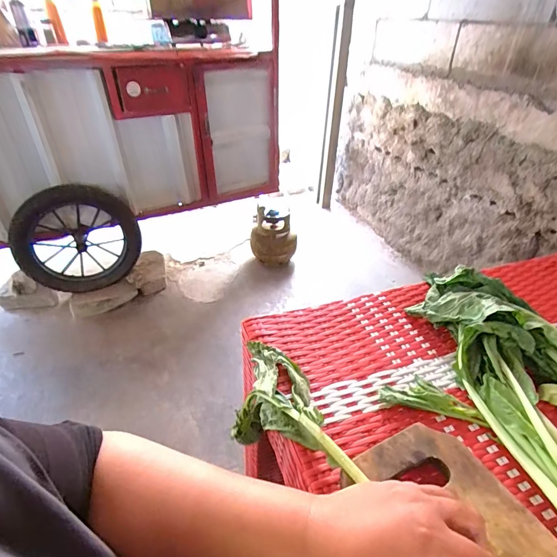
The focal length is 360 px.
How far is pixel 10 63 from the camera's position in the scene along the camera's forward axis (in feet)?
3.460

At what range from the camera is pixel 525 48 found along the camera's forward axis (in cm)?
135.1

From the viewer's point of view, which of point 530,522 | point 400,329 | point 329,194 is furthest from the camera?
point 329,194

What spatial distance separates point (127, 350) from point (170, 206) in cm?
66.5

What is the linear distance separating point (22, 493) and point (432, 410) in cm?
38.1

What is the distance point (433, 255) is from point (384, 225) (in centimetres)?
44.2

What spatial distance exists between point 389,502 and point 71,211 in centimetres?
147.8

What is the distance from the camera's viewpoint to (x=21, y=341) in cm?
141.8

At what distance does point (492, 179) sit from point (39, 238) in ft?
5.970

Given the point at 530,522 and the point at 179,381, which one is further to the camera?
the point at 179,381

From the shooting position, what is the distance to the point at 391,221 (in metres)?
2.124

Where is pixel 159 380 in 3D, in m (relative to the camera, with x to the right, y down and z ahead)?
(-0.441, 0.378, 1.335)

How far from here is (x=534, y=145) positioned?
1334 millimetres

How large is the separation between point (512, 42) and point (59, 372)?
2.111m

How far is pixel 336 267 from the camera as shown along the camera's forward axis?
7.300ft

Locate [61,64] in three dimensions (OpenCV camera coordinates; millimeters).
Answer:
(-666, -656, 1109)

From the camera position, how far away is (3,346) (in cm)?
141.1

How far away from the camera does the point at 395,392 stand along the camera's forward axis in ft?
1.388

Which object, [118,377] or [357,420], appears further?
[118,377]

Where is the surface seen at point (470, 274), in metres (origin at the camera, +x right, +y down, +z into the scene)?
(0.274, -0.005, 0.515)

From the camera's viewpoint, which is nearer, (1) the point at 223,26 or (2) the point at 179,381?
(2) the point at 179,381

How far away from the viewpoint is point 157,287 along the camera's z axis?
164.5cm

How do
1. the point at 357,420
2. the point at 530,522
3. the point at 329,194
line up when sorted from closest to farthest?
the point at 530,522 < the point at 357,420 < the point at 329,194
